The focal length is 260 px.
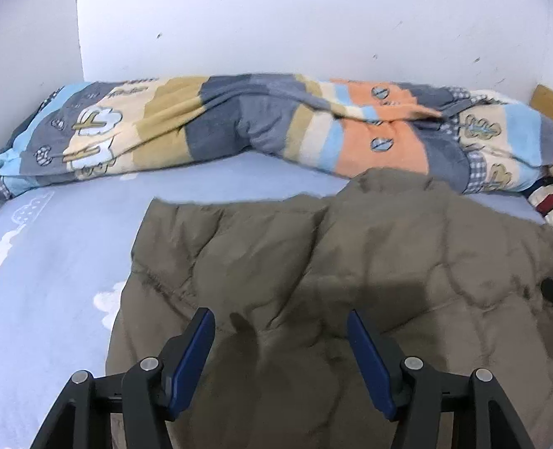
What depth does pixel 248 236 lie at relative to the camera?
0.480 ft

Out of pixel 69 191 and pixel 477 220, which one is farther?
pixel 69 191

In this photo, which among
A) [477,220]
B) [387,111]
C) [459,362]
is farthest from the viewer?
[387,111]

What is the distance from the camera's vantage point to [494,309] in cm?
11.5

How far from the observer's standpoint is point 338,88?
1.625 ft

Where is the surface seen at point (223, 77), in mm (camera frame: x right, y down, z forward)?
(-134, -374, 563)

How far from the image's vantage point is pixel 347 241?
0.464 ft

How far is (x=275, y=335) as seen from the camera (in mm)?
138

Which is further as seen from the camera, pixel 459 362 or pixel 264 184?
pixel 264 184

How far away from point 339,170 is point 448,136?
0.283 meters

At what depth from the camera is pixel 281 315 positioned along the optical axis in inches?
5.51

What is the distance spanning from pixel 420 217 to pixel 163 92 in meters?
0.574

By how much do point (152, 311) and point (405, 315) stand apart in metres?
0.155

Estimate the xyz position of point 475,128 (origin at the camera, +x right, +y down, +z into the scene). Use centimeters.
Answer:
(48.2, -25.0, 45.5)

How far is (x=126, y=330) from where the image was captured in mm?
130

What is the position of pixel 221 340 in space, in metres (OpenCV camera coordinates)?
(-0.033, 0.069, 0.139)

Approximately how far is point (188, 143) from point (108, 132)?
0.182 meters

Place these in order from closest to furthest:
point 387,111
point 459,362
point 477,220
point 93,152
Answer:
point 459,362 → point 477,220 → point 93,152 → point 387,111

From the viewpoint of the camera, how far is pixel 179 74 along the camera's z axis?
0.743 m

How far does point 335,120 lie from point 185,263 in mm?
377

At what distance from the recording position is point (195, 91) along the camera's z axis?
0.457 m

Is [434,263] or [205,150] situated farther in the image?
[205,150]

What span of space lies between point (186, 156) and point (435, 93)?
23.73 inches
